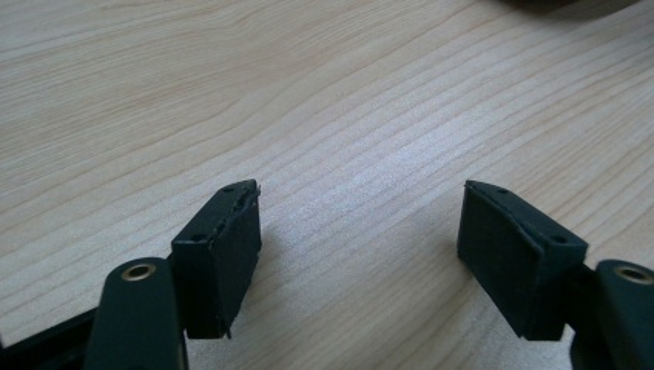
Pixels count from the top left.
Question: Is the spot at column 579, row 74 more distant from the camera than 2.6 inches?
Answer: Yep

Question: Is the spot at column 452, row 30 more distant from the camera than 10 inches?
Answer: Nope

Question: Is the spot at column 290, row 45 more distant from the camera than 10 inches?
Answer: Nope

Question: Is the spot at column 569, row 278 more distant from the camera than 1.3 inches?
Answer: Yep

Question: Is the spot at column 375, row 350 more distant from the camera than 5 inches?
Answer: Nope

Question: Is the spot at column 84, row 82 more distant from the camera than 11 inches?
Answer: Nope

